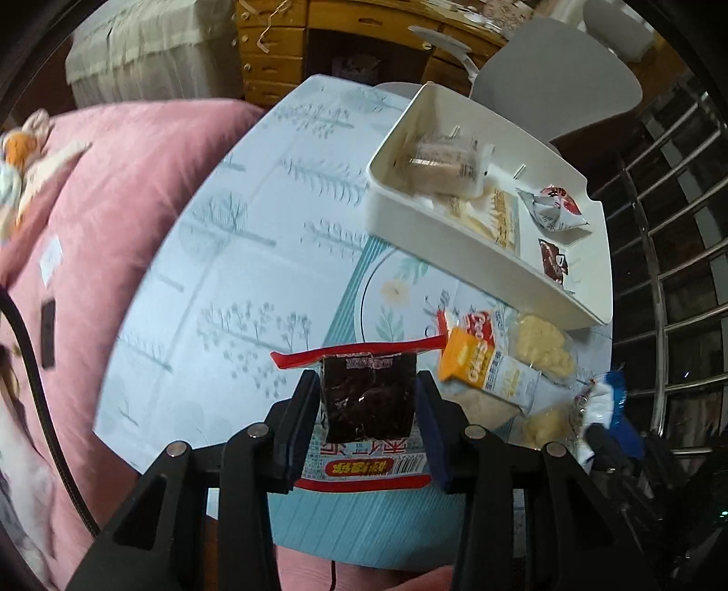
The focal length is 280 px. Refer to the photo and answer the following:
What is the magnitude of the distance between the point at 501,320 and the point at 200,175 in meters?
0.611

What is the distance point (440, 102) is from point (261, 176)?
27.4 cm

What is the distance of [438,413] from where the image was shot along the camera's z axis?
0.292 feet

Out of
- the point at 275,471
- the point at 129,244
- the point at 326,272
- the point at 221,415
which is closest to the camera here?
the point at 275,471

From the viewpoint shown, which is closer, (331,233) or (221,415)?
(221,415)

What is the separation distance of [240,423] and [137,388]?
129 mm

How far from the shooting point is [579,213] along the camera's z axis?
0.976 ft

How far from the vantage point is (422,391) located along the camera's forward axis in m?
0.107

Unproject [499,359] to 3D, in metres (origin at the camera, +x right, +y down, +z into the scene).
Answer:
(0.135, 0.051, 0.251)

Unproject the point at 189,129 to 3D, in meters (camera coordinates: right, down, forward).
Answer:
(-0.395, -0.409, 0.454)

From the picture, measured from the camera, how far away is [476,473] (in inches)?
2.36

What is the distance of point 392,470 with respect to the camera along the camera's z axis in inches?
4.46

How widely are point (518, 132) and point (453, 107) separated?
0.337ft

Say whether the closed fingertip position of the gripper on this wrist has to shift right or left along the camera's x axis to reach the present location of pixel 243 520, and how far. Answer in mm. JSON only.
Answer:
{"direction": "left", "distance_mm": 25}

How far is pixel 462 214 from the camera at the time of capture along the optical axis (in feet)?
0.979

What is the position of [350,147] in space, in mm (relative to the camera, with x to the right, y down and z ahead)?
(-17, -223, 344)

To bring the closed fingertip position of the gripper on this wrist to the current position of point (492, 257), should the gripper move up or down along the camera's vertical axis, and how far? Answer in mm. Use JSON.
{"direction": "up", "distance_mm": 81}

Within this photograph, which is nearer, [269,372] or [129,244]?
[269,372]

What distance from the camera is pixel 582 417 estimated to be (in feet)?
0.878

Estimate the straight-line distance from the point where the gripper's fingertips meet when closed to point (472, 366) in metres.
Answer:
0.154

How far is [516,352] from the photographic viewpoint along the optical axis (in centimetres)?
27.8

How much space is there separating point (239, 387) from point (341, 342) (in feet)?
0.358

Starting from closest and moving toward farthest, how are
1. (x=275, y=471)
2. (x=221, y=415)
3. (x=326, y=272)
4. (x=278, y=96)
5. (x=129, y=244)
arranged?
(x=275, y=471) < (x=221, y=415) < (x=326, y=272) < (x=129, y=244) < (x=278, y=96)

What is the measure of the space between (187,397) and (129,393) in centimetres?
8.0

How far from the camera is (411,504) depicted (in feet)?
0.764

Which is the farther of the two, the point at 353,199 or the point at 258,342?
the point at 353,199

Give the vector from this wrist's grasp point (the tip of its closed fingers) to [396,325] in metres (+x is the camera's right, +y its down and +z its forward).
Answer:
(0.035, -0.017, 0.150)
